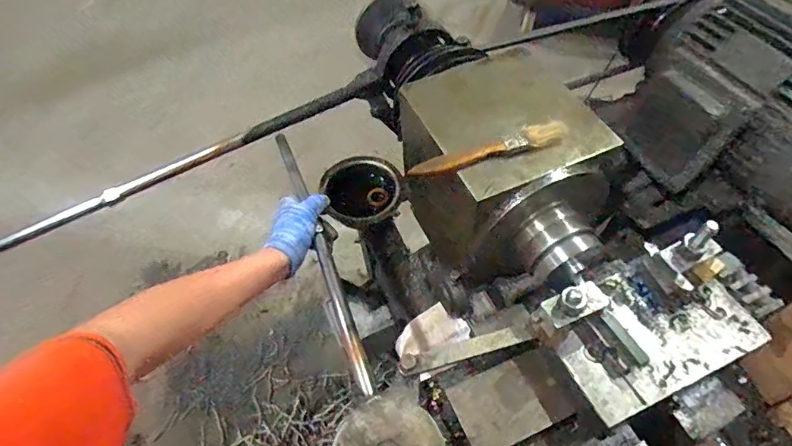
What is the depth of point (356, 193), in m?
0.705
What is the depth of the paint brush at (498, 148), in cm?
41.8
